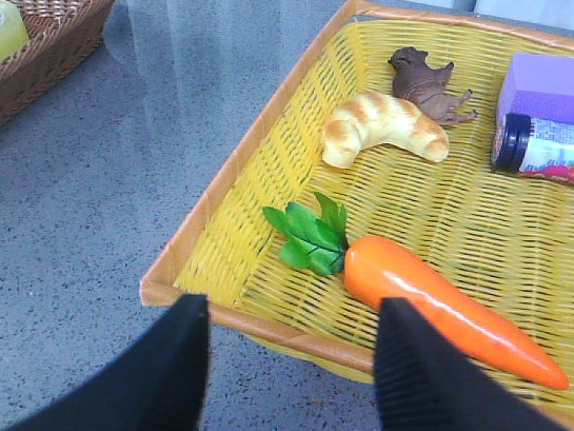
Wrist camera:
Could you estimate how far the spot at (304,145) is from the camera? 0.41 m
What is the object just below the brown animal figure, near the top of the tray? It is a croissant, probably a toy one.
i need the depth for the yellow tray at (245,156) 0.34 m
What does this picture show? A yellow woven tray on a speckled grey surface holds a toy carrot, a croissant, a brown animal figure, a purple box and a bottle with a dark cap, with blurry dark gripper fingers in the foreground.
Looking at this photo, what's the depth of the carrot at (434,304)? 0.30 m
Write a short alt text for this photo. Assorted items, including a toy carrot and a croissant, in a yellow woven tray.
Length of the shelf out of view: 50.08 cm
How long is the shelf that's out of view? The shelf is 50.08 cm long.
